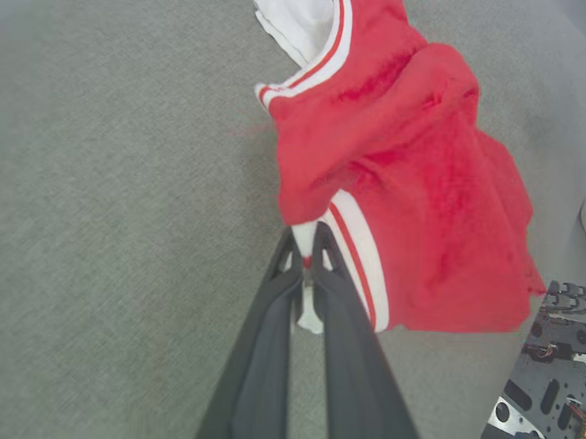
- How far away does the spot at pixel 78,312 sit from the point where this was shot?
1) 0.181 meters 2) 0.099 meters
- 1) 0.181 meters
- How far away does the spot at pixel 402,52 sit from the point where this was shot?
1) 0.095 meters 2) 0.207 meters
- 2) 0.207 meters
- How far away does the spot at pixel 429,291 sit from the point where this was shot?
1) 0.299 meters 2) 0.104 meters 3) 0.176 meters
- 3) 0.176 meters
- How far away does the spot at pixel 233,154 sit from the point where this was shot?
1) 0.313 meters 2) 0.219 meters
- 2) 0.219 meters
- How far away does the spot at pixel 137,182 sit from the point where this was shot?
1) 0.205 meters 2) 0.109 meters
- 1) 0.205 meters
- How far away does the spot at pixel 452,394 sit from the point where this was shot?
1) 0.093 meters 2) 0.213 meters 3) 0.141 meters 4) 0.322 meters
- 2) 0.213 meters
